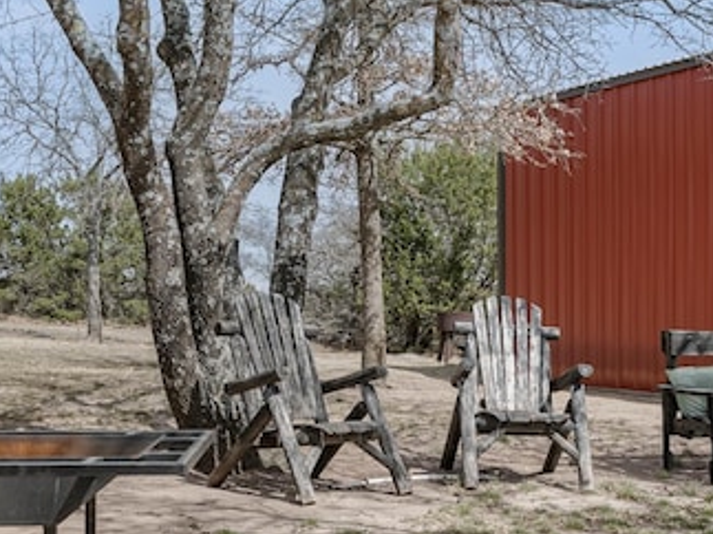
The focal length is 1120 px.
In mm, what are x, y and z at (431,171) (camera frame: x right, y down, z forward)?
(1297, -1647, 19273)

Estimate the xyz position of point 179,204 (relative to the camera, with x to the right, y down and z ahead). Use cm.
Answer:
(-104, -37, 671)

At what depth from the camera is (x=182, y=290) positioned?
6730mm

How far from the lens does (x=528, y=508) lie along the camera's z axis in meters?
5.27

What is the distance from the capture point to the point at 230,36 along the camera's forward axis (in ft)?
22.0

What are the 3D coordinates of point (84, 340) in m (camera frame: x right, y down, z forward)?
(-5.05, 1.39, 21.10)

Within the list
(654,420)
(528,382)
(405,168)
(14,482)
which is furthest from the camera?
(405,168)

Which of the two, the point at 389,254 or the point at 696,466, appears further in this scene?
the point at 389,254

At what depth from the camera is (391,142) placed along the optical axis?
13.9 meters

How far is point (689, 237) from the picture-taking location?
1160 centimetres

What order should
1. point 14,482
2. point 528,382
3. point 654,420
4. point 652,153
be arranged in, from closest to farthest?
point 14,482
point 528,382
point 654,420
point 652,153

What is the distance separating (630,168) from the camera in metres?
12.4

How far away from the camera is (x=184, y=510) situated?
17.2 ft

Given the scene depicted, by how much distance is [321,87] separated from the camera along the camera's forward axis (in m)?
7.70

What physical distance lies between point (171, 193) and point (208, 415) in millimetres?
1568

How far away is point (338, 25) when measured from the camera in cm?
781

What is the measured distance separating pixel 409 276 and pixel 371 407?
13408 mm

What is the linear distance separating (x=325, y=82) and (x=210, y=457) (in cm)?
272

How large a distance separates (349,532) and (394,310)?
14901 mm

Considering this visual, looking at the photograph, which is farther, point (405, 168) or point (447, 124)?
point (405, 168)

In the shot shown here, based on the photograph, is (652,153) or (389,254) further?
(389,254)

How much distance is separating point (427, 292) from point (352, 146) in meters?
7.22

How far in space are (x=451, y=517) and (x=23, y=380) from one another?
8158mm
